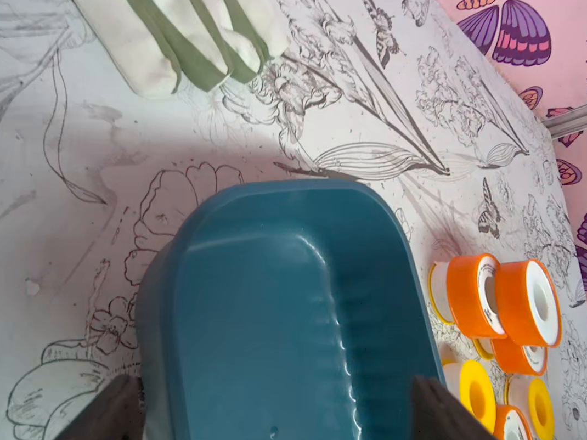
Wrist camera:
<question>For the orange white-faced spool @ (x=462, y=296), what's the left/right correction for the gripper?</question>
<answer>15.8 centimeters right, roughly.</answer>
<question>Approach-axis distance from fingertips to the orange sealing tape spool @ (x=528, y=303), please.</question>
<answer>Something like 16.7 centimeters.</answer>
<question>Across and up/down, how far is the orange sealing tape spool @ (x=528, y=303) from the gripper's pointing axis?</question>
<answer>Move the gripper 20.4 centimeters right and 12.6 centimeters down.</answer>
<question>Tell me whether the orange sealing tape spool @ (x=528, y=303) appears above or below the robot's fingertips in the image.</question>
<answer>In the image, the orange sealing tape spool @ (x=528, y=303) is above the robot's fingertips.</answer>
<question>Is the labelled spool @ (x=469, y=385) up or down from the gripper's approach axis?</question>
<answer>For pointing at the labelled spool @ (x=469, y=385), the required vertical shift in the gripper's own frame is down.</answer>
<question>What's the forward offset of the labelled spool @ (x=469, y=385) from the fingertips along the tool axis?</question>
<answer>Still 14.7 centimeters.</answer>
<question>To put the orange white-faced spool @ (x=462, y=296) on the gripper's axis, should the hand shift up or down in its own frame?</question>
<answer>In the gripper's frame, the vertical direction toward the orange white-faced spool @ (x=462, y=296) is down.</answer>
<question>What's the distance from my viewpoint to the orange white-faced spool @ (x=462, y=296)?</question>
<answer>31.8 centimeters.</answer>
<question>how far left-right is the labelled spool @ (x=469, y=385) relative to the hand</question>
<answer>Something like 16.2 centimeters right.</answer>
